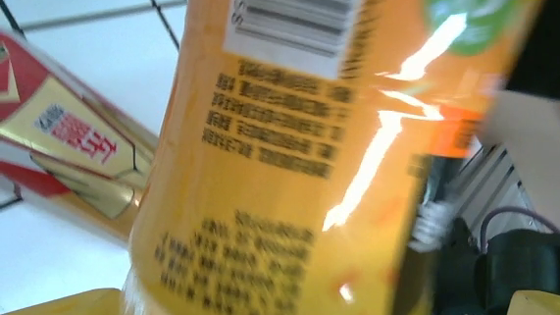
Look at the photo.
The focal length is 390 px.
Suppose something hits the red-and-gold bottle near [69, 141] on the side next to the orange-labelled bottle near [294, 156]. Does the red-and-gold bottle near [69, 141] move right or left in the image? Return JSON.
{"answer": "left"}
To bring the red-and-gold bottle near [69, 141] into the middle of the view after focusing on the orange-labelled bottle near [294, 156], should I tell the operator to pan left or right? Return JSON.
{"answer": "left"}
